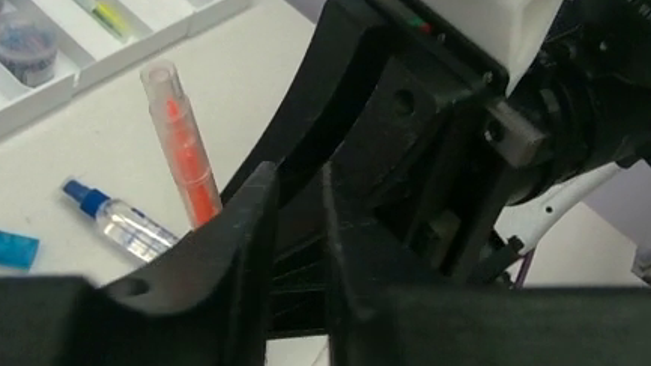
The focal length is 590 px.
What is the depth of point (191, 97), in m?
0.658
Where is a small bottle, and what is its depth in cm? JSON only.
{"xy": [125, 225], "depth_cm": 50.7}
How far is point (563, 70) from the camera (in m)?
0.208
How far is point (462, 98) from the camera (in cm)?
14.5
